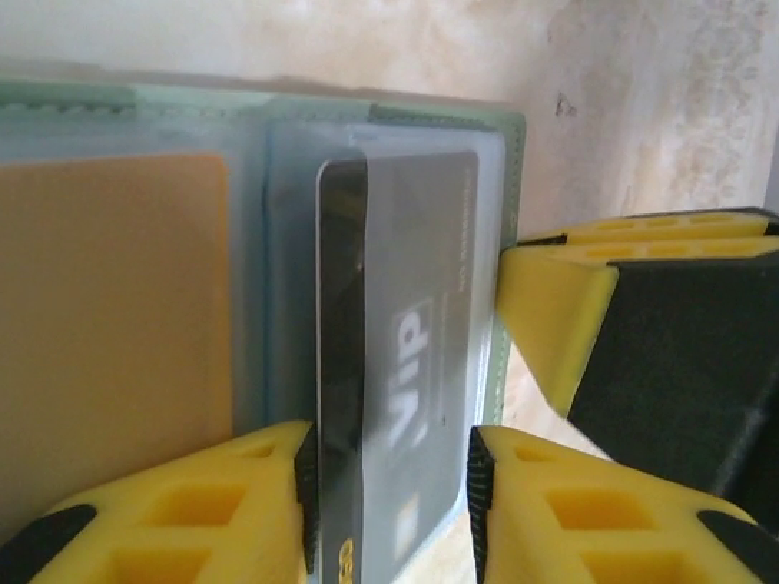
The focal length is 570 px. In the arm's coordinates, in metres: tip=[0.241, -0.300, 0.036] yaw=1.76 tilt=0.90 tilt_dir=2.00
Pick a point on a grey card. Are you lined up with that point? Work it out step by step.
Grey card: pixel (423, 327)
Going straight down, the gripper lands at: (360, 432)
Gap right in the image ≈ 0.021 m
Gap up in the image ≈ 0.013 m
Image right, in the arm's axes = (cos(yaw), sin(yaw)) = (cos(1.76), sin(1.76)) = (-0.188, 0.982)
Image up, in the arm's axes = (-sin(yaw), cos(yaw)) = (-0.982, -0.188)
Move = gap right × image right + gap up × image up = 0.021 × (-0.188, 0.982) + 0.013 × (-0.982, -0.188) = (-0.017, 0.018) m
Target = tip + move = (0.241, -0.300) + (-0.017, 0.018) = (0.224, -0.282) m
Distance to move = √((-0.017)² + 0.018²) = 0.025 m
Lined up (within 0.02 m)? 0.025 ≥ 0.02, so no
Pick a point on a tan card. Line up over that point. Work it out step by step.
Tan card: pixel (85, 327)
Going straight down, the gripper lands at: (360, 432)
Gap right in the image ≈ -0.041 m
Gap up in the image ≈ 0.032 m
Image right, in the arm's axes = (cos(yaw), sin(yaw)) = (cos(1.76), sin(1.76)) = (-0.188, 0.982)
Image up, in the arm's axes = (-sin(yaw), cos(yaw)) = (-0.982, -0.188)
Move = gap right × image right + gap up × image up = -0.041 × (-0.188, 0.982) + 0.032 × (-0.982, -0.188) = (-0.024, -0.046) m
Target = tip + move = (0.241, -0.300) + (-0.024, -0.046) = (0.217, -0.346) m
Distance to move = √((-0.024)² + (-0.046)²) = 0.052 m
Lined up before moving (within 0.02 m)? 0.052 ≥ 0.02, so no
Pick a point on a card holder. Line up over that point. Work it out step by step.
Card holder: pixel (509, 183)
Going straight down, the gripper lands at: (360, 432)
Gap right in the image ≈ 0.068 m
Gap up in the image ≈ 0.035 m
Image right, in the arm's axes = (cos(yaw), sin(yaw)) = (cos(1.76), sin(1.76)) = (-0.188, 0.982)
Image up, in the arm's axes = (-sin(yaw), cos(yaw)) = (-0.982, -0.188)
Move = gap right × image right + gap up × image up = 0.068 × (-0.188, 0.982) + 0.035 × (-0.982, -0.188) = (-0.047, 0.060) m
Target = tip + move = (0.241, -0.300) + (-0.047, 0.060) = (0.194, -0.240) m
Distance to move = √((-0.047)² + 0.060²) = 0.076 m
Lined up before moving (within 0.02 m)? 0.076 ≥ 0.02, so no
